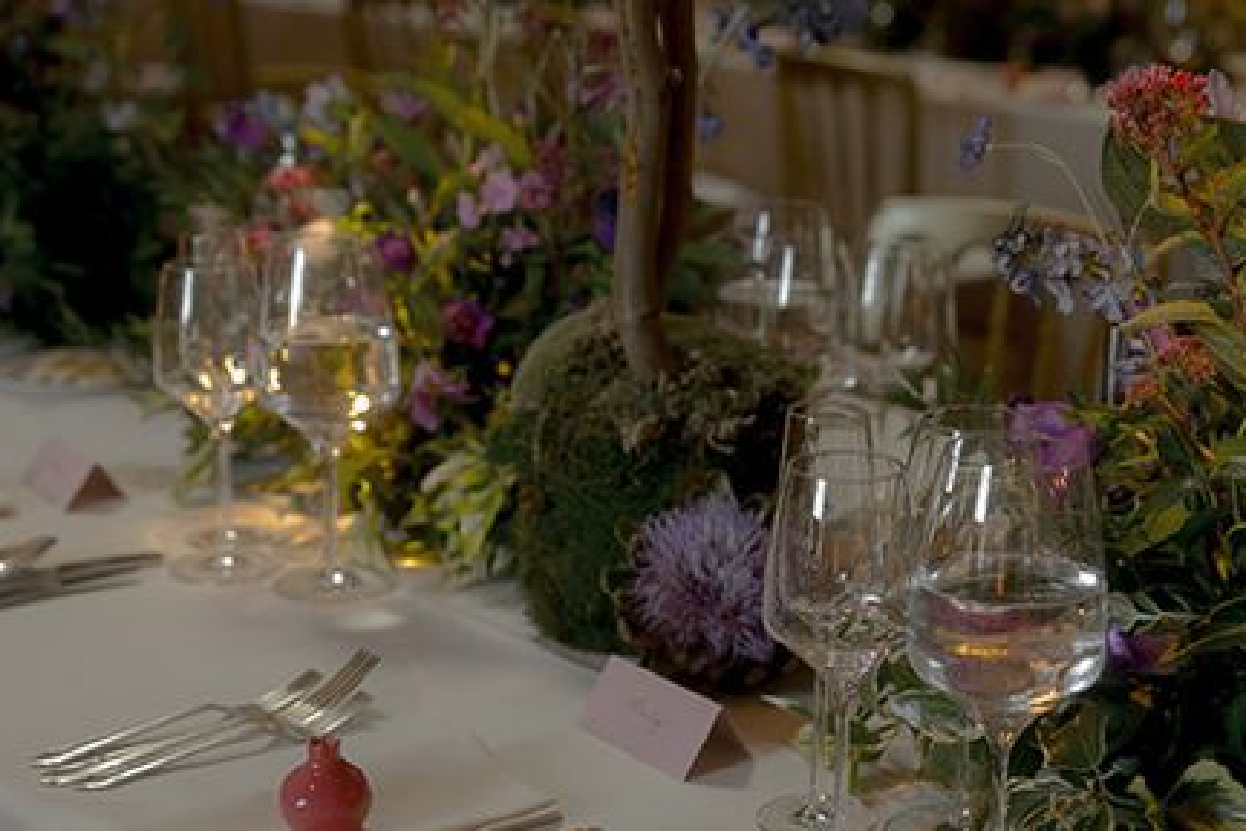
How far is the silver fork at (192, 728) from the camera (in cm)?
146.6
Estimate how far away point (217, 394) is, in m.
1.737
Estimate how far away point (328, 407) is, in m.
1.648
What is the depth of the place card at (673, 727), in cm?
144.0
